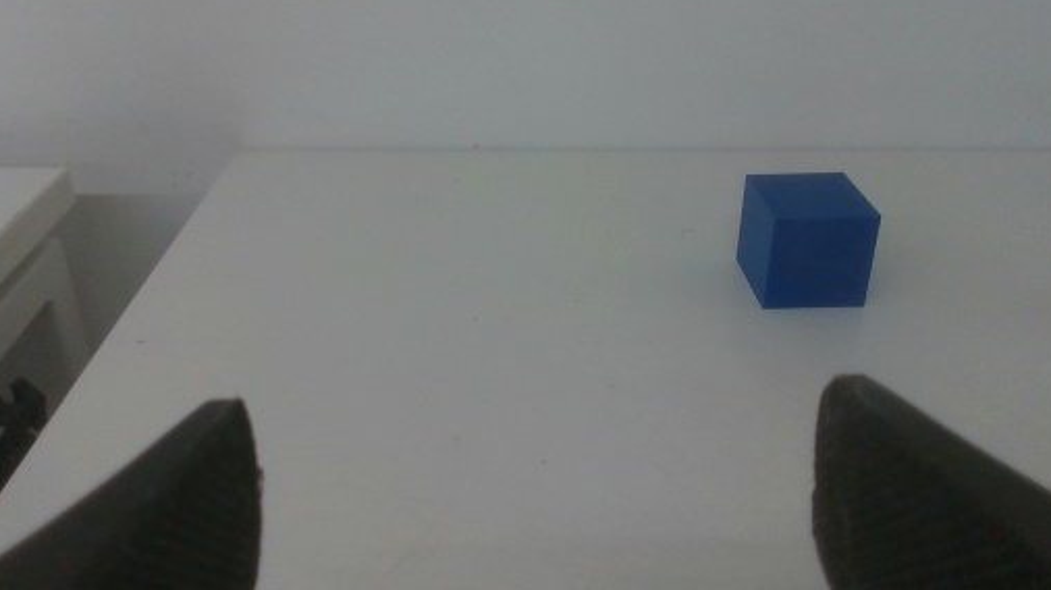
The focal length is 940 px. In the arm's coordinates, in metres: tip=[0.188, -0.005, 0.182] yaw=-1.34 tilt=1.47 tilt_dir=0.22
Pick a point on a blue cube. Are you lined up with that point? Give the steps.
Blue cube: pixel (809, 215)
Spot straight below the gripper: below the image
Offset right in the image ≈ 0.139 m
Offset up in the image ≈ 0.303 m
Image right, in the arm's axes = (cos(yaw), sin(yaw)) = (cos(-1.34), sin(-1.34)) = (0.229, -0.973)
Image up, in the arm's axes = (-sin(yaw), cos(yaw)) = (0.973, 0.229)
Move = offset right × image right + offset up × image up = 0.139 × (0.229, -0.973) + 0.303 × (0.973, 0.229) = (0.327, -0.066) m
Target = tip + move = (0.188, -0.005) + (0.327, -0.066) = (0.515, -0.071) m
Distance to move = √(0.327² + (-0.066)²) = 0.334 m
Lined up (within 0.02 m)? 0.334 ≥ 0.02, so no
